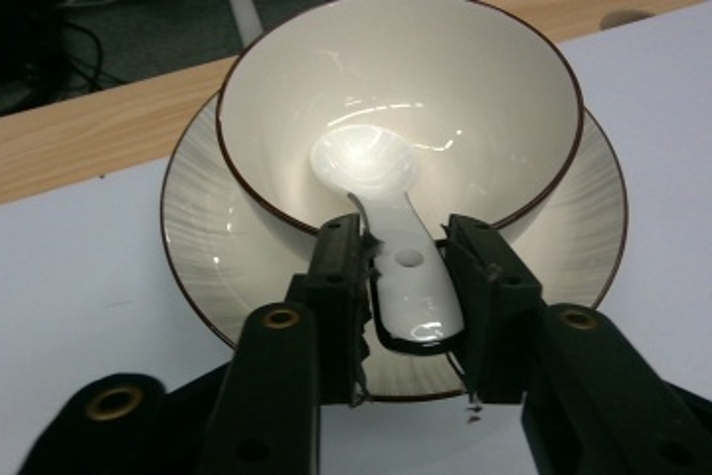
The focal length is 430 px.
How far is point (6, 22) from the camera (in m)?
1.03
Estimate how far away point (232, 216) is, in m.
0.18
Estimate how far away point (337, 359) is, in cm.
7.8
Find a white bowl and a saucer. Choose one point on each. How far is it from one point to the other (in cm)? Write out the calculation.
White bowl: at (436, 70), depth: about 17.2 cm
Saucer: at (236, 252), depth: about 17.3 cm
Gap in the image plane: about 10.9 cm
Depth gap = 17.3 - 17.2 = 0.1 cm
Straight-line distance = sqrt(gap in the image plane^2 + depth gap^2) = sqrt(10.9^2 + 0.1^2) = 10.9 cm
